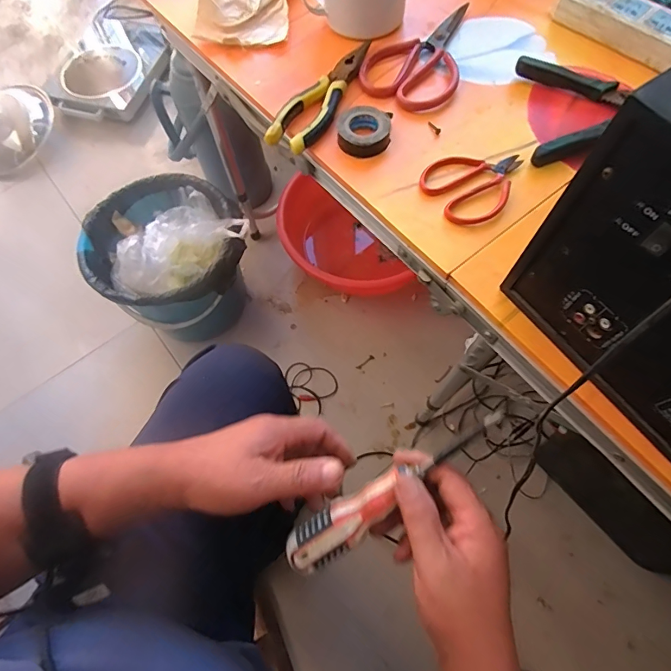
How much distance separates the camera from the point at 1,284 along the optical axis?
3.374ft

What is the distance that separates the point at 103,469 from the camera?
0.297m

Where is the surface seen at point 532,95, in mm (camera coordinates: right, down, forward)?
(214, -260, 468)

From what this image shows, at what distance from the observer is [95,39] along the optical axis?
1307 millimetres

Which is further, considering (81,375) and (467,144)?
(81,375)

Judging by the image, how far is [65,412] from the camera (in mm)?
960

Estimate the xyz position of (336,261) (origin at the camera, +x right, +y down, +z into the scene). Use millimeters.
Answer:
(3, -172, 1012)

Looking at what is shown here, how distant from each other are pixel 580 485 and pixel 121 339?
99.1 cm

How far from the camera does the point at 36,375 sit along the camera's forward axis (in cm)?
93.6

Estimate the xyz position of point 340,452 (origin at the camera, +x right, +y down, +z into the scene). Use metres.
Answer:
(0.004, 0.097, 0.360)

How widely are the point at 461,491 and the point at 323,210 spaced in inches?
32.77

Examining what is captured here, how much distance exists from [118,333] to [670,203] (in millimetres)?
1018

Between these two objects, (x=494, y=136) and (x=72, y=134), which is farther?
(x=72, y=134)

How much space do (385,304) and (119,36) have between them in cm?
119.0

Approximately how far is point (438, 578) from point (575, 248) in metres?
0.233

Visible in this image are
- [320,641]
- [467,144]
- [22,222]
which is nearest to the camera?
[467,144]

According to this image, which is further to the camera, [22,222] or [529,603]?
[22,222]

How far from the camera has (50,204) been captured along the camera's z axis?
3.725 ft

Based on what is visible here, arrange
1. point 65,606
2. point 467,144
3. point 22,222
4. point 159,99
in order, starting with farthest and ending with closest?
point 22,222
point 159,99
point 467,144
point 65,606

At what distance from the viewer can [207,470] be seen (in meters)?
0.303

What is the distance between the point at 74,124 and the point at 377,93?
1107 millimetres

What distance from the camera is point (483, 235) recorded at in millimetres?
402

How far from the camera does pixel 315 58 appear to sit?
51.0 centimetres
